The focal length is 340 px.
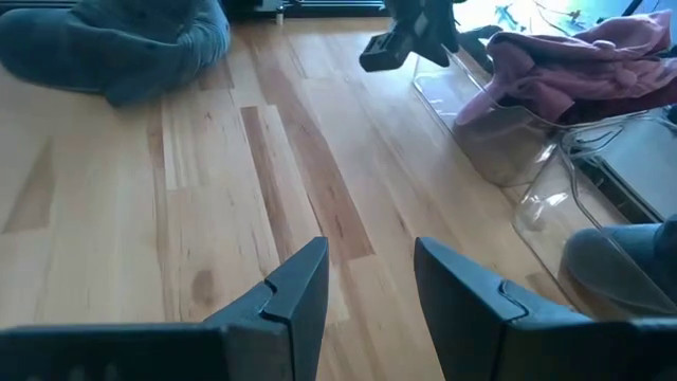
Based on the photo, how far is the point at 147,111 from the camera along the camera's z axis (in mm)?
406

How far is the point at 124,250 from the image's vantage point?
296 mm

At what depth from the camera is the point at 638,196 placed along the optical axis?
40.7 cm

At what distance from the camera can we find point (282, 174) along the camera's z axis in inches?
14.79

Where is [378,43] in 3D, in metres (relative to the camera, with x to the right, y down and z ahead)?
(0.036, -0.158, 0.365)

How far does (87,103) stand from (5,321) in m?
0.256

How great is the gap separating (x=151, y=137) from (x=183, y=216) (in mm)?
120

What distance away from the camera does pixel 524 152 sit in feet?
1.227

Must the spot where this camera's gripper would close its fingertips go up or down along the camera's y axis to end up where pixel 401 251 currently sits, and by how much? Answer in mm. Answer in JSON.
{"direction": "down", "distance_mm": 40}

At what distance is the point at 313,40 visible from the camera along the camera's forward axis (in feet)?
1.842

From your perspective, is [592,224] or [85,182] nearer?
[85,182]

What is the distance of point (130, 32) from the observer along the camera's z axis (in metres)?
0.413

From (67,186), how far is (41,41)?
190 millimetres

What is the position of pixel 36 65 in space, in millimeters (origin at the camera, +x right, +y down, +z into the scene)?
(-358, -147, 395)

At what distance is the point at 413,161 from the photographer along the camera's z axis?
0.421 m

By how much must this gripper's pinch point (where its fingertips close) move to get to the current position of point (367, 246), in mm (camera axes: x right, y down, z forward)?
(12, 34, 229)

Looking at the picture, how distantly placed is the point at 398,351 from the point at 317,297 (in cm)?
23.1

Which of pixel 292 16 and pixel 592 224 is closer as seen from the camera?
pixel 592 224

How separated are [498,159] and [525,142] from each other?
0.134ft

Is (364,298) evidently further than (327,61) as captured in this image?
No

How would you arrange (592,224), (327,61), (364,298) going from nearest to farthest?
1. (364,298)
2. (592,224)
3. (327,61)

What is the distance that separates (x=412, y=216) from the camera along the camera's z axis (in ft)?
1.211

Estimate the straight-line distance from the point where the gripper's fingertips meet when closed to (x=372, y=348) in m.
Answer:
0.203

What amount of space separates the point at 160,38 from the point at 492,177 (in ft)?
1.435

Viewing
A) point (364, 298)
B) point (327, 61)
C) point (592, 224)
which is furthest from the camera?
point (327, 61)

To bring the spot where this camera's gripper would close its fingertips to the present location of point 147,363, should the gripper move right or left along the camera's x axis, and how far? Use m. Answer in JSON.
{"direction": "left", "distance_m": 0.031}

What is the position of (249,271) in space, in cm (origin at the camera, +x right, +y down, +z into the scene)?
(-8.4, 7.0, 30.2)
